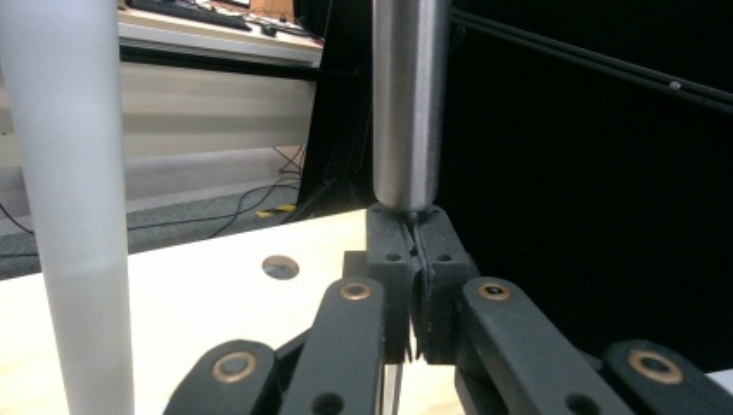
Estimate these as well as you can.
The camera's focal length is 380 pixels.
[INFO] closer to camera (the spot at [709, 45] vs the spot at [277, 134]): The spot at [709, 45].
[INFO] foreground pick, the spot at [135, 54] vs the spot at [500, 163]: The spot at [135, 54].
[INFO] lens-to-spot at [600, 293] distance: 42 inches.
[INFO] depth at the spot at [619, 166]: 38 inches.
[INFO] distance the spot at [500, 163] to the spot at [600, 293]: 19 inches.
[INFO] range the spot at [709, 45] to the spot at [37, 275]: 49 inches.
